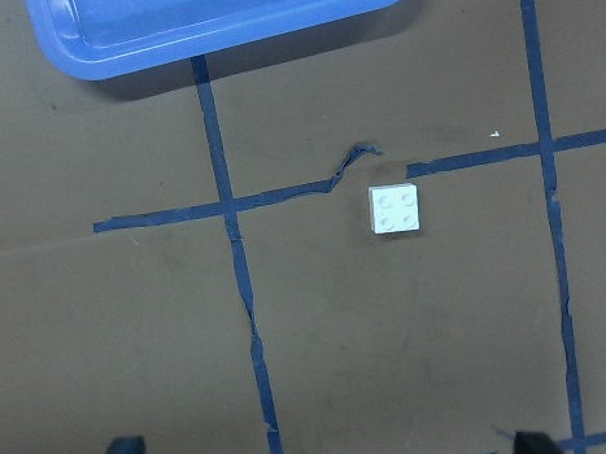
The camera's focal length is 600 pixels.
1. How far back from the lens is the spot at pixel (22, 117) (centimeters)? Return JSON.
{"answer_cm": 43.2}
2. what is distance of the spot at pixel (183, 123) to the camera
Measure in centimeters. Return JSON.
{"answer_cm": 43.8}
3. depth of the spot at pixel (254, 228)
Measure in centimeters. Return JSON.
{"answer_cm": 45.0}
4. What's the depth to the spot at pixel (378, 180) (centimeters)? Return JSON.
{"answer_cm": 44.9}
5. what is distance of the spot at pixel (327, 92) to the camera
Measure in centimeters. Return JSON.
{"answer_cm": 43.9}
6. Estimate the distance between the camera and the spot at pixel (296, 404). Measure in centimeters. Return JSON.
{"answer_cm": 47.0}
